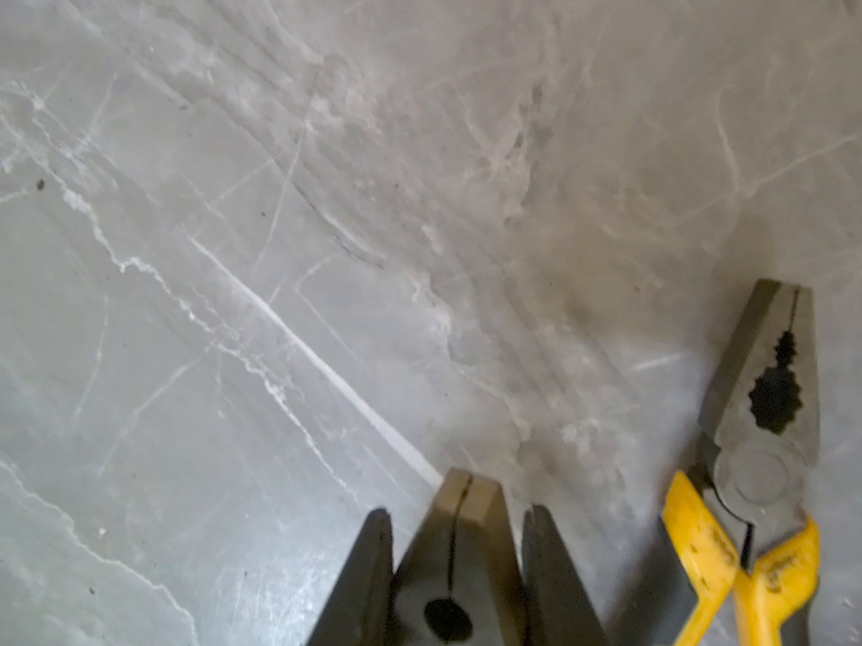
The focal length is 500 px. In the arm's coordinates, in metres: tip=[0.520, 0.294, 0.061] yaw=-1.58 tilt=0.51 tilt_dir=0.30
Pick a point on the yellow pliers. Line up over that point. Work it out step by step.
Yellow pliers: at (744, 534)
Spot straight below the gripper: (450, 536)
Offset right in the image ≈ 0.067 m
Offset up in the image ≈ -0.012 m
Image right, in the arm's axes = (cos(yaw), sin(yaw)) = (cos(-1.58), sin(-1.58)) = (-0.009, -1.000)
Image up, in the arm's axes = (-sin(yaw), cos(yaw)) = (1.000, -0.009)
Move = offset right · image right + offset up · image up = 0.067 · (-0.009, -1.000) + (-0.012) · (1.000, -0.009) = (-0.013, -0.067) m
New position = tip + move = (0.520, 0.294) + (-0.013, -0.067) = (0.507, 0.227) m
Length of the move = √((-0.013)² + (-0.067)²) = 0.068 m
Already lined up (within 0.02 m)? 0.068 ≥ 0.02, so no
